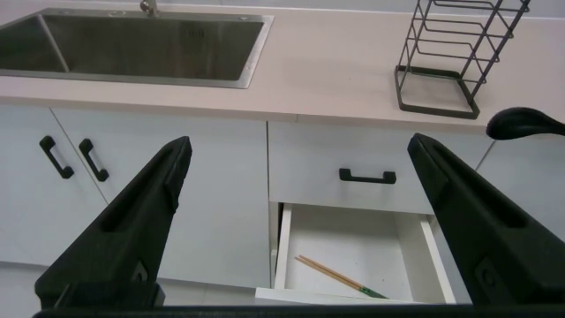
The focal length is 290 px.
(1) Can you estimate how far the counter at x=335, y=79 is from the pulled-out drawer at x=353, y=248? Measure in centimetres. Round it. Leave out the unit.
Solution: 43
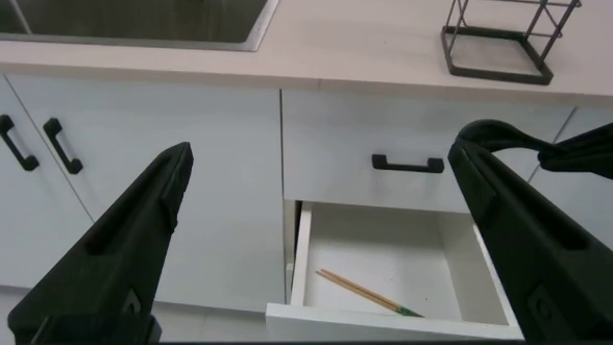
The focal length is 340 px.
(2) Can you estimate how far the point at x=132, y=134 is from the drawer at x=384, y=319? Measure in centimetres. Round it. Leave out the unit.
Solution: 44
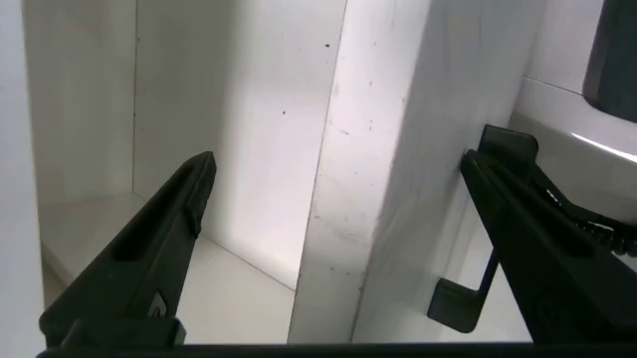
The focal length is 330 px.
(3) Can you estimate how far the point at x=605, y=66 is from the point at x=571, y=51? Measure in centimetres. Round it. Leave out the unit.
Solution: 3
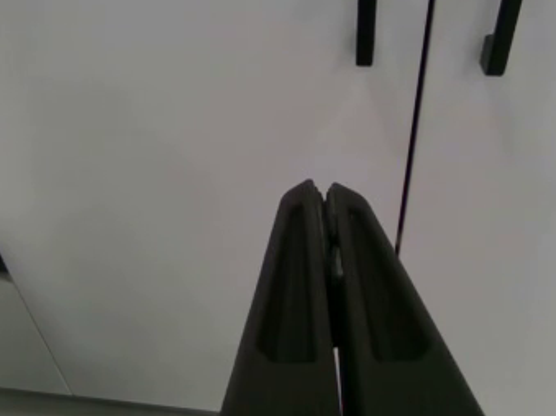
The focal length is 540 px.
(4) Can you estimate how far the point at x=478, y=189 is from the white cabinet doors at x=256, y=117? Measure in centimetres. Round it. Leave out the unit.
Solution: 18
